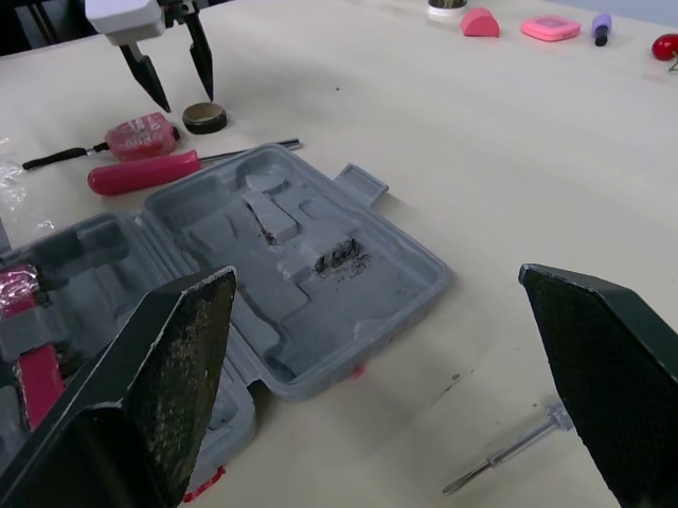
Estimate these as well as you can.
The point at 55,130 is at a depth of 42.1 centimetres.
Looking through the camera, the point at 451,324 is about 22.4 centimetres away.
The real-world distance between the point at 587,437 and the point at 306,333 is approximately 15.9 centimetres.
The point at 306,333 sits deeper in the scene than the point at 587,437, by 14.5 centimetres.
Comparing how far the point at 288,181 and the point at 463,354 are from the camera, the nearer is the point at 463,354.
The estimated depth of the point at 279,260 from the camera is 26.0 centimetres.
Measured point to point, the point at 279,260 and the point at 288,181 are 7.9 centimetres apart.
